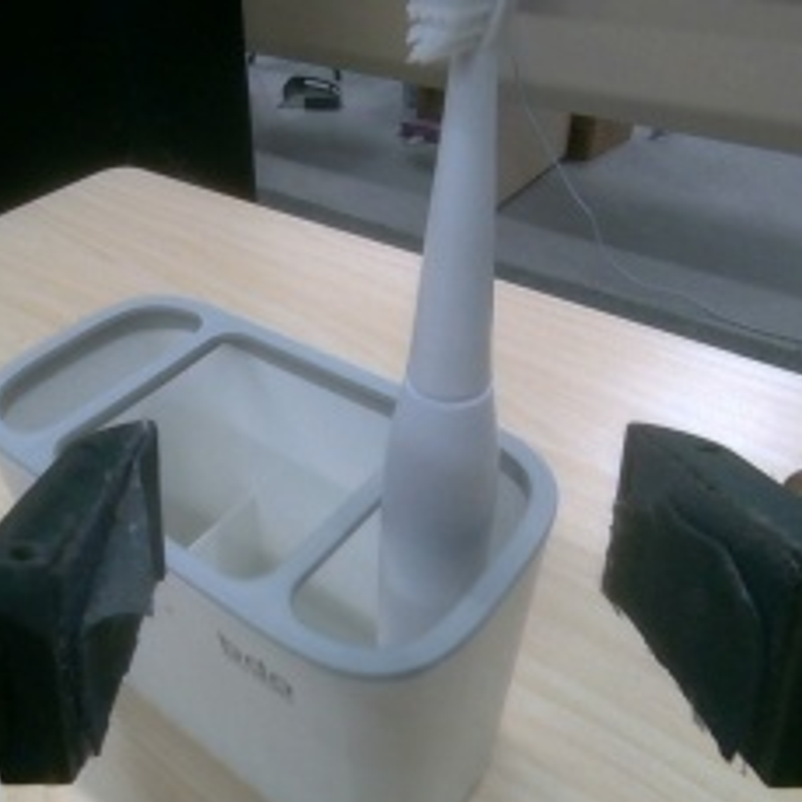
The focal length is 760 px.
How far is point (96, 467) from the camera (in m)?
0.085
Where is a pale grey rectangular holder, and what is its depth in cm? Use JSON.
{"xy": [348, 723], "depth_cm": 15.1}
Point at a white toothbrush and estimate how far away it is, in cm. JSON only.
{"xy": [439, 481], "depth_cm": 14.6}
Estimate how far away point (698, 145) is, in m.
2.211
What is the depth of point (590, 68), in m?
1.492
